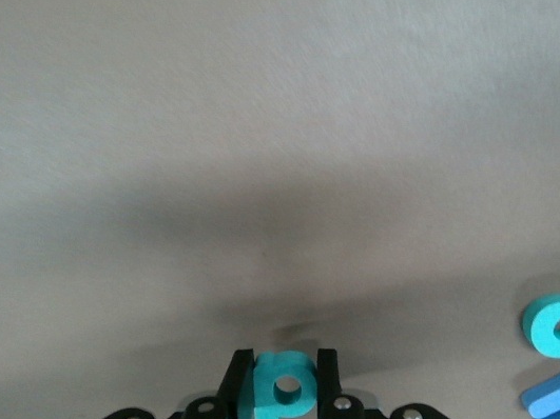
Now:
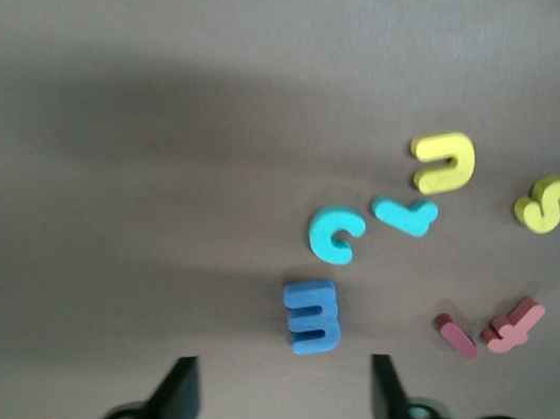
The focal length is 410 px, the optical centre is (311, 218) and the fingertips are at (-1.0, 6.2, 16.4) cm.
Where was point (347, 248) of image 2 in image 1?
out of view
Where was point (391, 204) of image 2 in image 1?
out of view
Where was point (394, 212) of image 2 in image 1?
out of view
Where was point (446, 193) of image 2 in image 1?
out of view
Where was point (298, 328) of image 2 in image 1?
out of view
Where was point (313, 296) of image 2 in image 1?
[559, 397]
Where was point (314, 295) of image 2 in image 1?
out of view
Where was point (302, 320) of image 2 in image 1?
out of view
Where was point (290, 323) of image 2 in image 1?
out of view
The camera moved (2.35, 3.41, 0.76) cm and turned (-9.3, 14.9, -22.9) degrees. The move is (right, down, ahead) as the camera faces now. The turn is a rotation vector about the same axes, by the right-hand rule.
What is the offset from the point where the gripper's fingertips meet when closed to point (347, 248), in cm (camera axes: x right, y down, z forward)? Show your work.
In image 1: out of view, so can't triangulate
Depth ~ 17.9 cm
Right of the camera = (x - centre x) * depth / focal length = (347 - 311) * 17.9 / 410 = 1.6 cm
Down from the camera = (y - centre y) * depth / focal length = (248 - 218) * 17.9 / 410 = 1.3 cm
Offset = (right, down, depth) - fingertips = (1.6, 1.3, 17.9) - (-1.0, 6.2, 16.4) = (2.6, -4.9, 1.5) cm
Between the fingers? no
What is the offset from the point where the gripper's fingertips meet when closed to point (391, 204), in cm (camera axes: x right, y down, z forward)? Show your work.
In image 1: out of view, so can't triangulate
Depth ~ 17.2 cm
Right of the camera = (x - centre x) * depth / focal length = (391 - 311) * 17.2 / 410 = 3.4 cm
Down from the camera = (y - centre y) * depth / focal length = (204 - 218) * 17.2 / 410 = -0.6 cm
Offset = (right, down, depth) - fingertips = (3.4, -0.6, 17.2) - (-1.0, 6.2, 16.4) = (4.4, -6.8, 0.8) cm
Between the fingers? no
